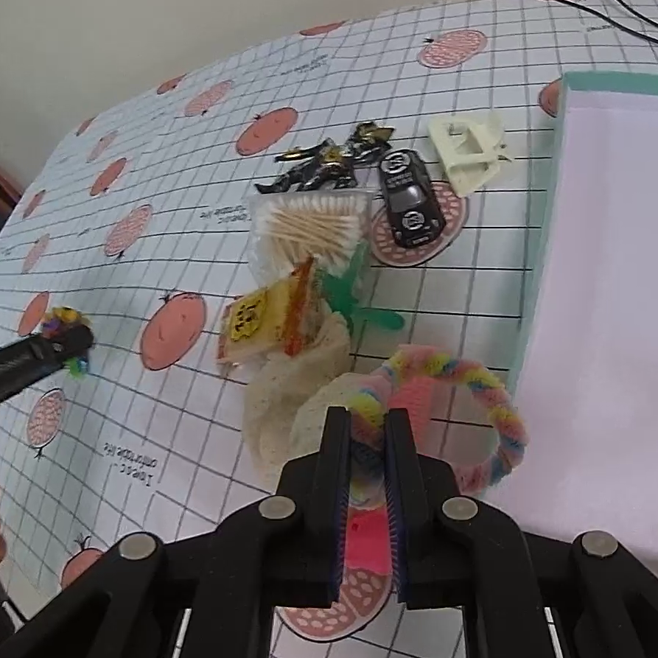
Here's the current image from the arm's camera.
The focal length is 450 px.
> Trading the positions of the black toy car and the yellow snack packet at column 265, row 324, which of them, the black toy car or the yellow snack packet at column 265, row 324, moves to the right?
the yellow snack packet
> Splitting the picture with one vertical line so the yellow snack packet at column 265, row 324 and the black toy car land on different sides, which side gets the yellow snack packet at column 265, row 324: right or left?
left
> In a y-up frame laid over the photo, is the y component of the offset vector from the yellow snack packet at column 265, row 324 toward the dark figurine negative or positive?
positive
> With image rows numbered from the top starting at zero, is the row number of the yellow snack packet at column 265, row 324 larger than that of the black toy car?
yes
